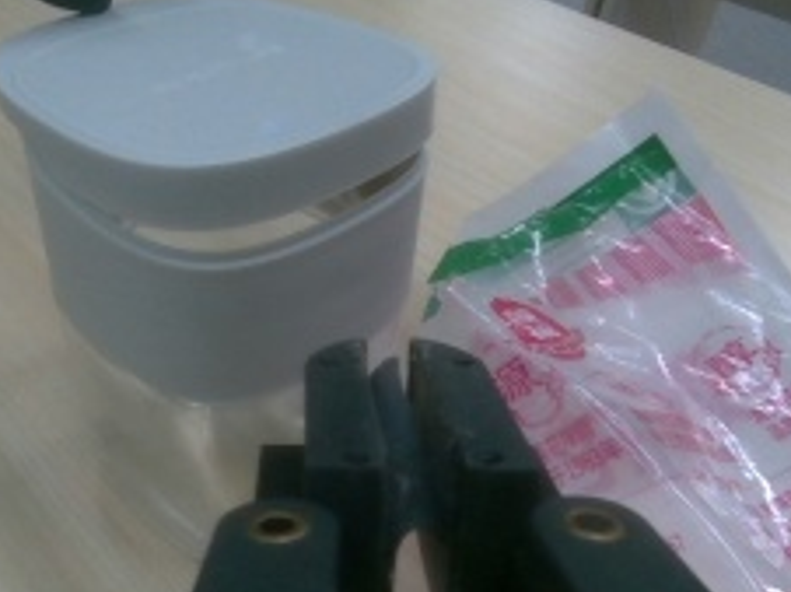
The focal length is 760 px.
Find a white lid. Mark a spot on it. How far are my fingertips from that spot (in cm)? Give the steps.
Where the fingertips would meet: pixel (377, 395), depth ≈ 11.2 cm
White lid: pixel (208, 110), depth ≈ 14.2 cm
Forward = object depth - fingertip depth = 14.2 - 11.2 = 3.0 cm
Right of the fingertips ≈ -2.9 cm
Down from the fingertips ≈ -5.1 cm
Straight-line distance = √(forward² + right² + down²) = √(3.0² + (-2.9)² + (-5.1)²) = 6.6 cm
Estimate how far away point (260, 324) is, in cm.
14.2
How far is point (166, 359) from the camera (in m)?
0.147
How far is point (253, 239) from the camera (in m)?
0.136
